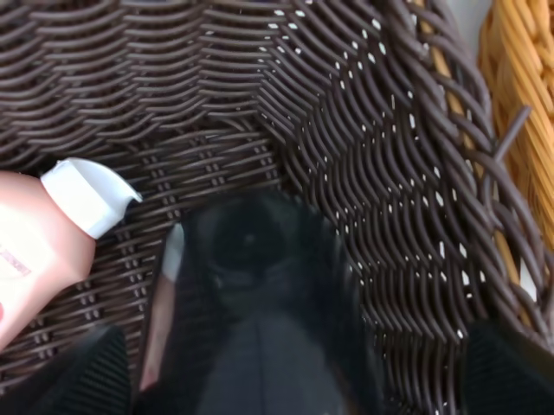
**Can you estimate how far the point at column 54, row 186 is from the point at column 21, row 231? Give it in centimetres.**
2.1 centimeters

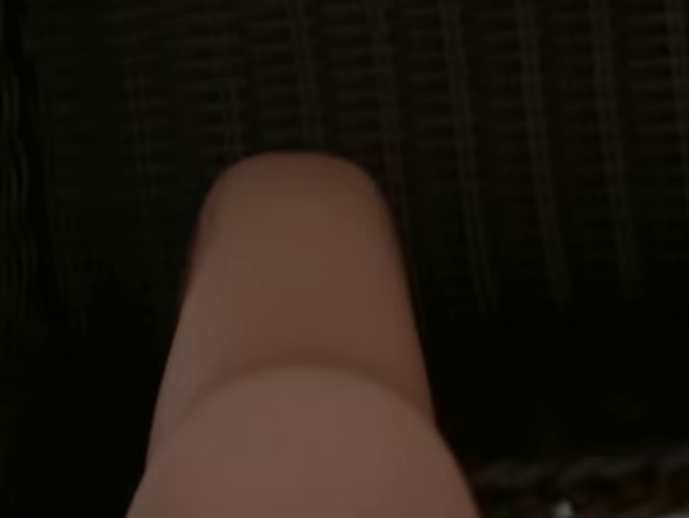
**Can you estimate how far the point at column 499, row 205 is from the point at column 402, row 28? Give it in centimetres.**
5.7 centimeters

